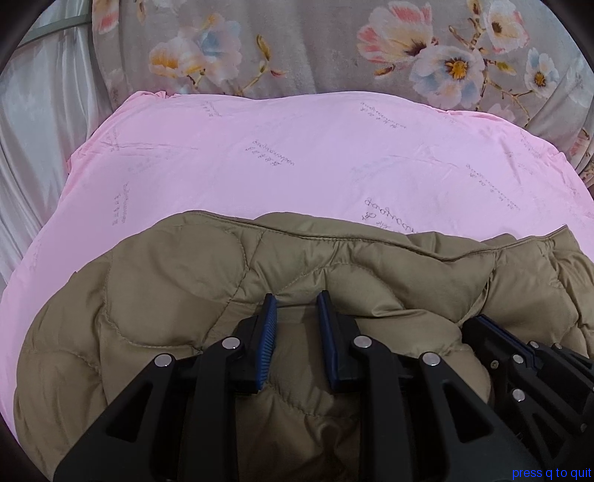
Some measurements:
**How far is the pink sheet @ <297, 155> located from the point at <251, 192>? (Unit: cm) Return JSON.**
{"value_cm": 9.4}

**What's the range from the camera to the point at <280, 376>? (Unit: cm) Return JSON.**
{"value_cm": 9.7}

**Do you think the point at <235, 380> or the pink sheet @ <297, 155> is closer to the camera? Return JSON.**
{"value": "point at <235, 380>"}

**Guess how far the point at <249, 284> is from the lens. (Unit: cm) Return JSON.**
{"value_cm": 13.4}

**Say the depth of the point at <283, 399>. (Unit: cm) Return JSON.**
{"value_cm": 8.8}

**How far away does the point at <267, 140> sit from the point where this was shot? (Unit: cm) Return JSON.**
{"value_cm": 33.8}

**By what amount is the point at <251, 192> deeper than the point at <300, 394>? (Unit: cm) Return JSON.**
{"value_cm": 16.8}

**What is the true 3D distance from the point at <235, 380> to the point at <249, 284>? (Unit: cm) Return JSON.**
{"value_cm": 7.3}

